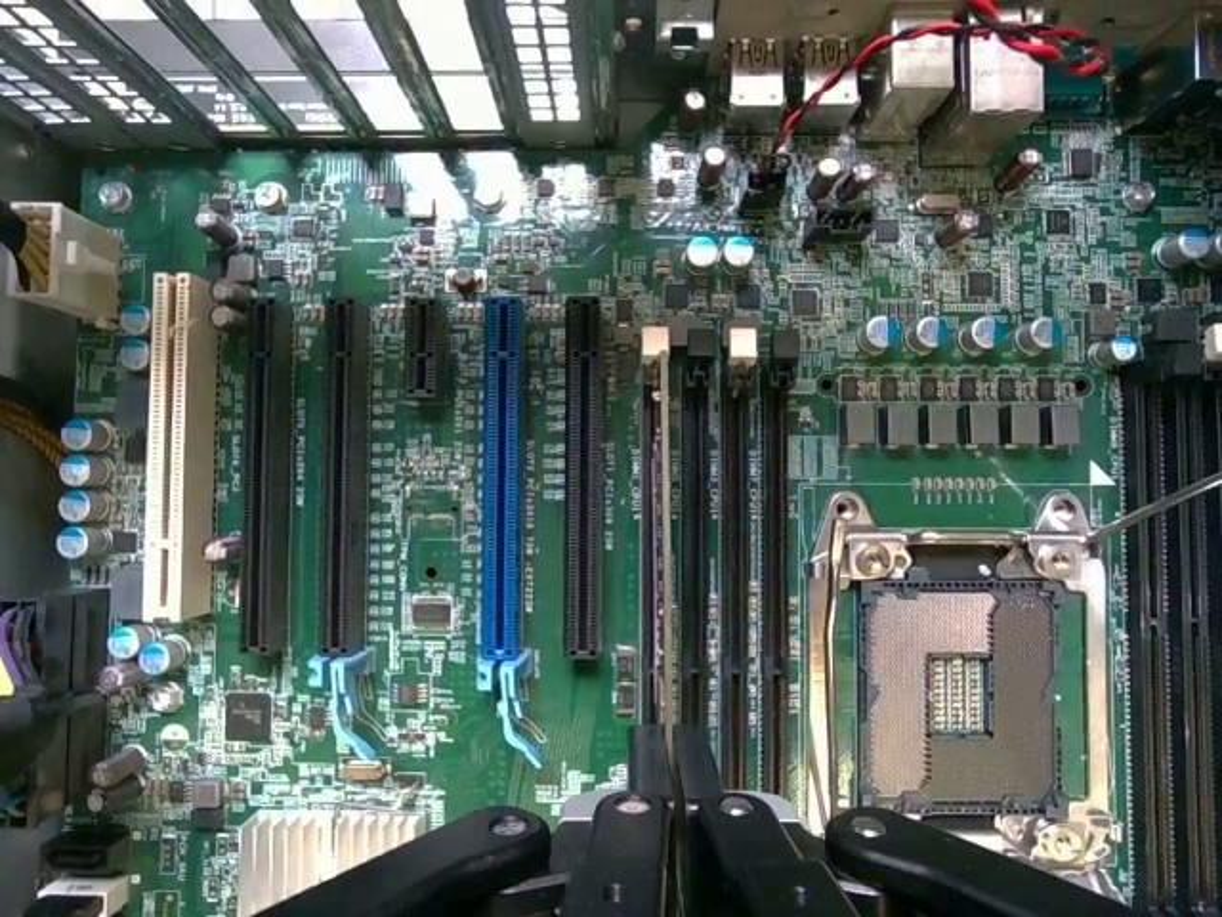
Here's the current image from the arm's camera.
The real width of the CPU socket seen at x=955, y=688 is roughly 5 centimetres.
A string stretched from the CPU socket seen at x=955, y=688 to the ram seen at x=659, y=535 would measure 8 centimetres.
